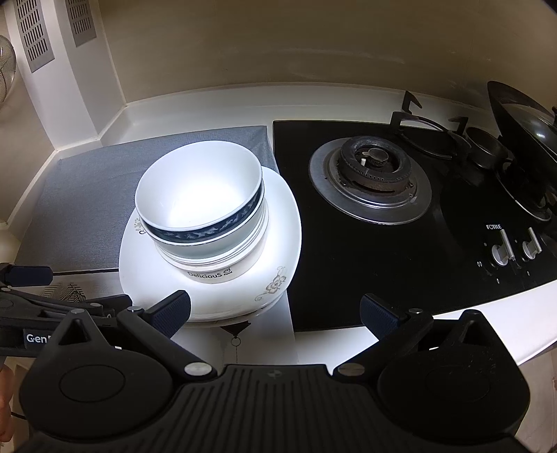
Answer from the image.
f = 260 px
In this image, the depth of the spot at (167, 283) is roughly 252 mm.
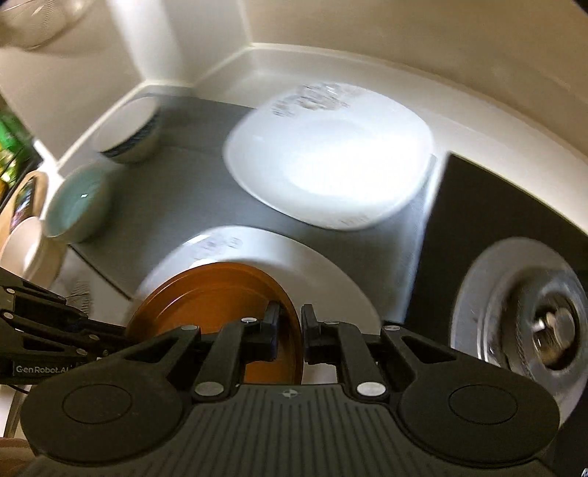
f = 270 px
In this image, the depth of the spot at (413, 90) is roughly 281 mm.
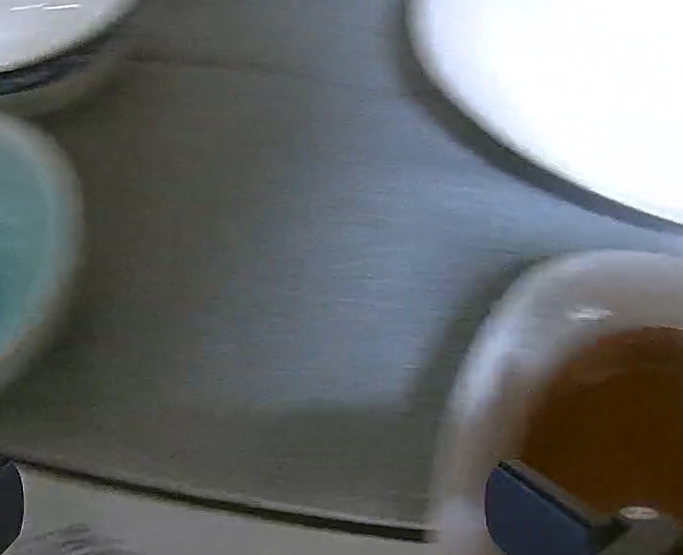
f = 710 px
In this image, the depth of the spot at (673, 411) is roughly 257 mm.
